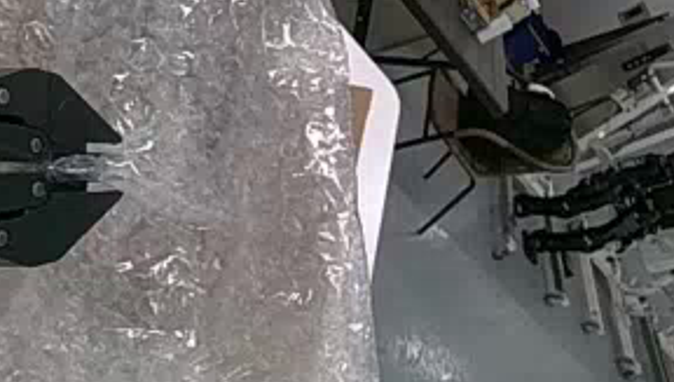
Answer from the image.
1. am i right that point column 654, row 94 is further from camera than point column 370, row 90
Yep.
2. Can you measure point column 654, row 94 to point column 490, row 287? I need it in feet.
5.4 ft.
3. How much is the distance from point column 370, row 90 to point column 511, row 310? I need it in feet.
7.8 ft.
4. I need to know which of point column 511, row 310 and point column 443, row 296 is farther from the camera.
Point column 511, row 310.
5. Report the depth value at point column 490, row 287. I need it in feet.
9.0 ft.
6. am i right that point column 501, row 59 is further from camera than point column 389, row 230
Nope.
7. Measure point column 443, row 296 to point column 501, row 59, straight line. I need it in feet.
3.8 ft.
